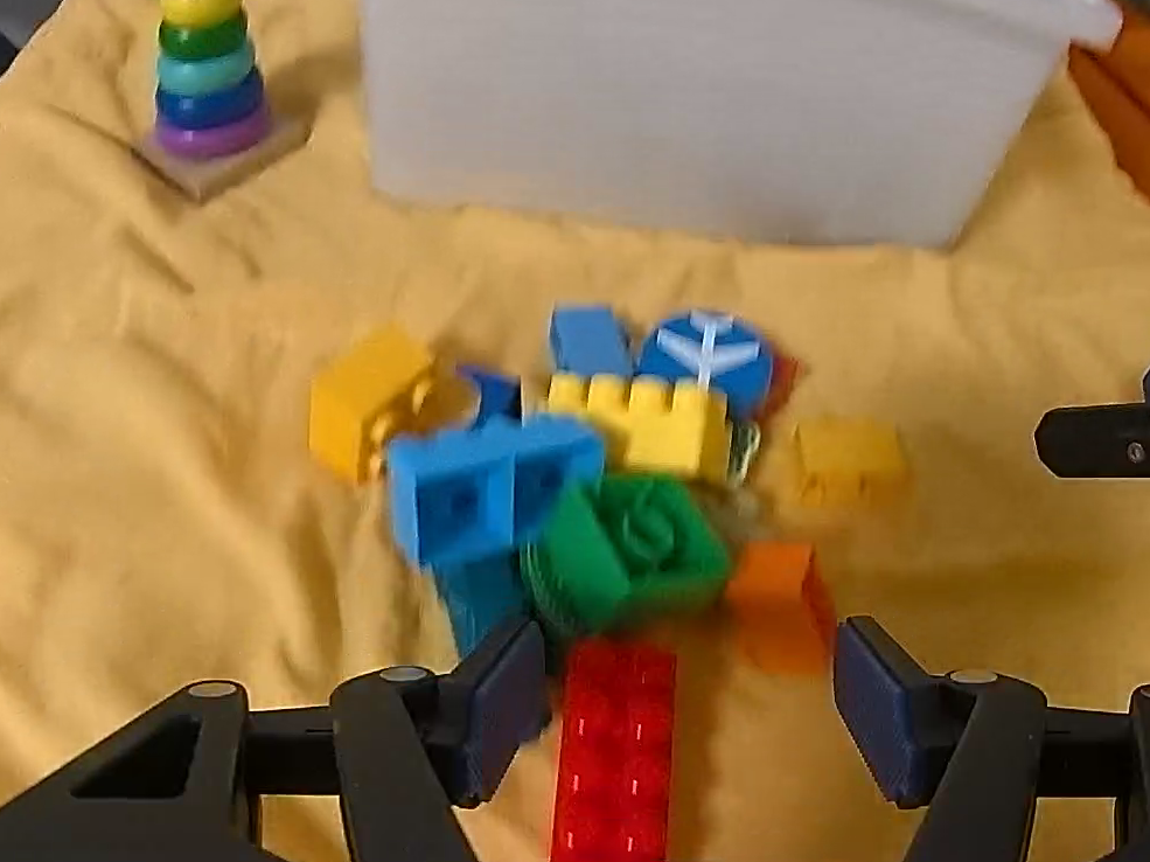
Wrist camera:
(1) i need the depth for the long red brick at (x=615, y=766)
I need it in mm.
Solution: I'd say 166 mm.
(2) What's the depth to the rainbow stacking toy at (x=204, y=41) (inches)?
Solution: Roughly 10.4 in.
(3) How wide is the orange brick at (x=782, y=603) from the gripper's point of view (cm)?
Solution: Just about 2.6 cm.
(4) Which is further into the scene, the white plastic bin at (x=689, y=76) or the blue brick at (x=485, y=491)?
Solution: The white plastic bin is deeper.
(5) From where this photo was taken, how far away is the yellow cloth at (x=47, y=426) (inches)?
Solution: I'd say 8.1 in.
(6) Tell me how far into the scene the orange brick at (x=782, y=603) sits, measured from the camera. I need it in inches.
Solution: Depth: 7.9 in.
